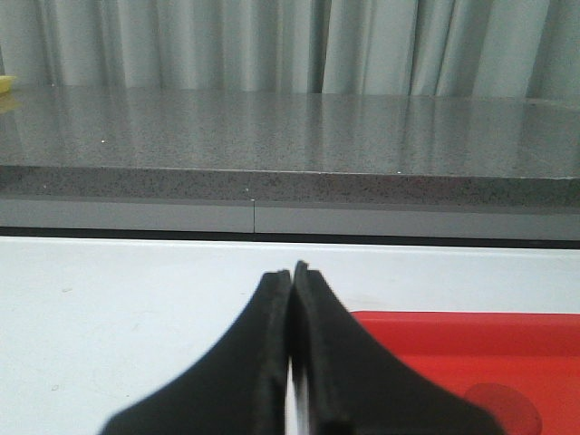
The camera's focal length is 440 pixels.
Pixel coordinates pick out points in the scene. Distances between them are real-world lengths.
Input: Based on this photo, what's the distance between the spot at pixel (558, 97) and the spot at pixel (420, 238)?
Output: Straight line: 846 mm.
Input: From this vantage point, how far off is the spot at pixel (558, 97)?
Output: Looks like 1165 mm.
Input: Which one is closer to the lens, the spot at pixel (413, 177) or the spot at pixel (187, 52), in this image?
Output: Pretty sure it's the spot at pixel (413, 177).
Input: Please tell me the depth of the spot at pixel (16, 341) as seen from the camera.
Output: Close to 390 mm.
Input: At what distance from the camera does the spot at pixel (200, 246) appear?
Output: That's 556 mm.
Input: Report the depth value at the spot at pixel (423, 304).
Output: I'd estimate 455 mm.
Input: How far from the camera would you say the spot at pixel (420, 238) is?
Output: Somewhere near 582 mm.
